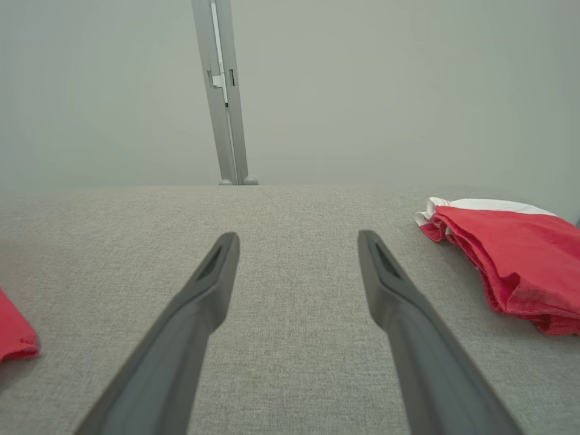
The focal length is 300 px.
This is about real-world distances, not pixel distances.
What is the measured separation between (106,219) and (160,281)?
164 mm

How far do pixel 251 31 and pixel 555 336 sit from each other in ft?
2.293

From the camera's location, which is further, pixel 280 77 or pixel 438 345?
pixel 280 77

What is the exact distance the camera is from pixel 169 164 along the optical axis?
780mm

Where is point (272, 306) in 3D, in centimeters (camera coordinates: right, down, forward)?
(-1.4, 7.2, 24.3)

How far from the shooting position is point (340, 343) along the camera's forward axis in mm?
215

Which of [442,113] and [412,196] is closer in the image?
[412,196]

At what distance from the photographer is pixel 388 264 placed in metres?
0.091

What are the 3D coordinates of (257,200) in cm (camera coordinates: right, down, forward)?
(-4.5, -2.2, 40.5)

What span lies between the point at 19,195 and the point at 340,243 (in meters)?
0.515

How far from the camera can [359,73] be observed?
2.176 feet

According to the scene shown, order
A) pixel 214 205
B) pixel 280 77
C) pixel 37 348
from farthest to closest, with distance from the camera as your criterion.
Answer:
pixel 280 77 > pixel 214 205 > pixel 37 348

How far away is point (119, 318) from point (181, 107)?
595 mm

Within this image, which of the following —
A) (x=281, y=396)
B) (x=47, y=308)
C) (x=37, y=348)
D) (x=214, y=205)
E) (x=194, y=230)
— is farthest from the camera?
(x=214, y=205)

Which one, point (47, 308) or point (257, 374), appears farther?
point (47, 308)

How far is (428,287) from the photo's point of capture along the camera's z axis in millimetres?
259

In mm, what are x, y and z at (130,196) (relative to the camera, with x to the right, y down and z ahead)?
(-236, -32, 436)

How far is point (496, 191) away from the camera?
44.5 centimetres

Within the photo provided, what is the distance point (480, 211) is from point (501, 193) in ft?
0.597

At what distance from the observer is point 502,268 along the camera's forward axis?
0.690 feet

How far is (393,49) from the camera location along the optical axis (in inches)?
25.09

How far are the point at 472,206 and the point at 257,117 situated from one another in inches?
21.54

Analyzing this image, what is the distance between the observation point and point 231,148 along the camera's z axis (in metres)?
0.761
